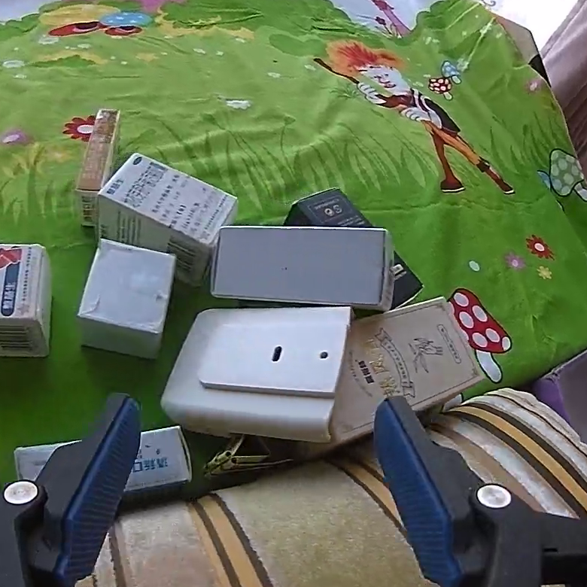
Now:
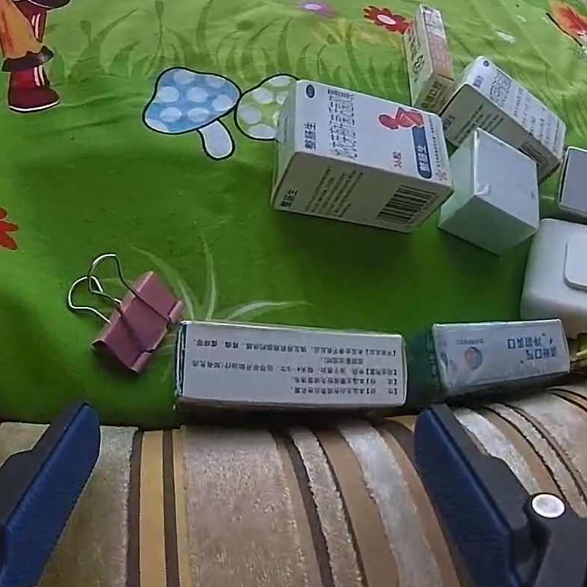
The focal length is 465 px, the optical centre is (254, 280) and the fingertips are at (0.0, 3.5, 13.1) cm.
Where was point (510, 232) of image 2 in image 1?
[140, 339]
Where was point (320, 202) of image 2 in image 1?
out of view
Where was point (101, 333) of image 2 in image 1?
out of view
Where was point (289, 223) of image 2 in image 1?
out of view
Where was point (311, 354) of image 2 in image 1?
out of view
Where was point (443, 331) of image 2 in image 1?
[22, 454]
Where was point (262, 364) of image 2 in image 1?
out of view
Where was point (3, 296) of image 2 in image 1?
out of view
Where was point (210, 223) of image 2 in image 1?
out of view
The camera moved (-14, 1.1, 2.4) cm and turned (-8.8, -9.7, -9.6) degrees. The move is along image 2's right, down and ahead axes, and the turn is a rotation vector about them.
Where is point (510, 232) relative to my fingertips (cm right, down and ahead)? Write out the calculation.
In image 1: (140, 339)
Lens distortion: too large to triangulate
Depth ≈ 19.6 cm
Right of the camera ≈ 12.2 cm
Down from the camera ≈ -2.3 cm
From the fingertips = (right, down, depth) − fingertips = (12.2, -2.3, 19.6) − (0.0, 3.5, 13.1) = (12.2, -5.8, 6.5) cm
Is that point where the fingertips would close? no
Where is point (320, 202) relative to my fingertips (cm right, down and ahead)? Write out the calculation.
In image 1: out of view, so can't triangulate
Depth ≈ 19.0 cm
Right of the camera = (x − centre x) × depth ÷ focal length = (320 − 254) × 19.0 ÷ 465 = 2.7 cm
Down from the camera = (y − centre y) × depth ÷ focal length = (202 − 280) × 19.0 ÷ 465 = -3.2 cm
From the fingertips = (right, down, depth) − fingertips = (2.7, -3.2, 19.0) − (0.0, 3.5, 13.1) = (2.7, -6.7, 5.9) cm
Is that point where the fingertips would close? no
